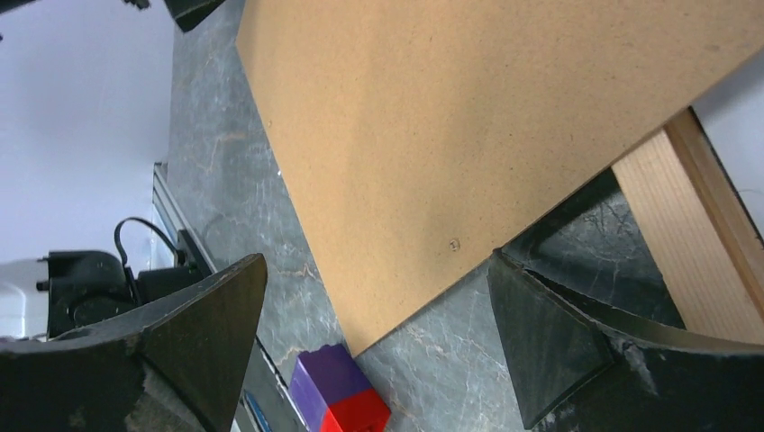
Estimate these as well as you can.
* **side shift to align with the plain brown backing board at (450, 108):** Right by 3.0cm
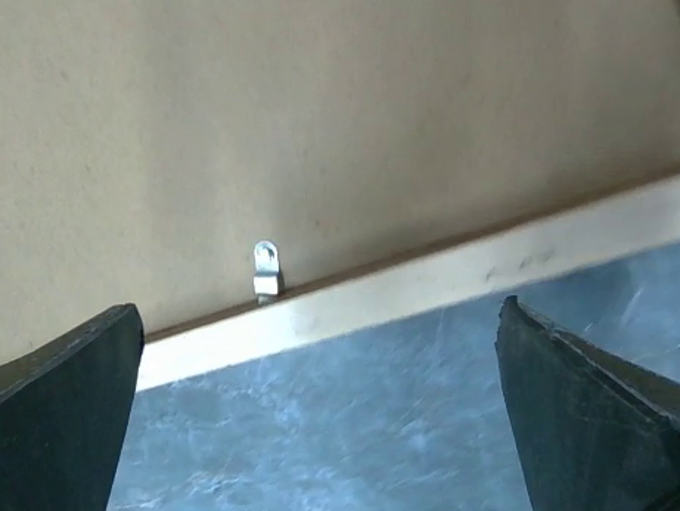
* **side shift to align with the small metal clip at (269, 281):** Left by 1.5cm
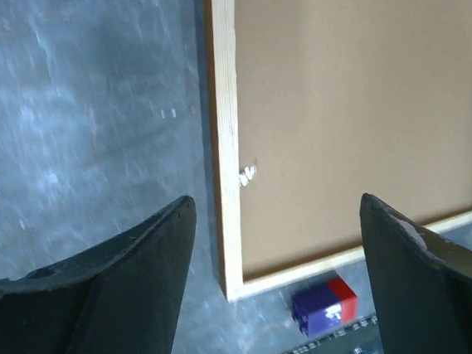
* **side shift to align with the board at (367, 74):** Right by 7.7cm
